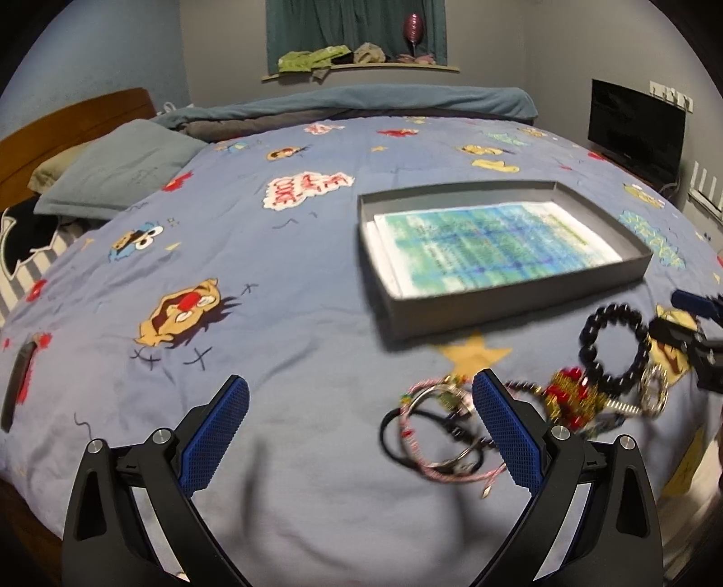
Can you tell how far the folded blanket near (362, 104) is from the camera, in centimetres? Leave out the unit.
97.2
Can you tell how far the tray near (497, 303) is from the camera, in centimetres? Leave out the unit.
16.9
Can you tell how far the point at (535, 302) is from the camera, in centimetres? Leave out the unit.
17.5
Can you tell how far the point at (360, 500) is from the camera, in centimetres? Leave out the unit.
11.8
Can you tell how far the point at (197, 190) is from the camera, in centimetres? Leave out the unit.
48.4
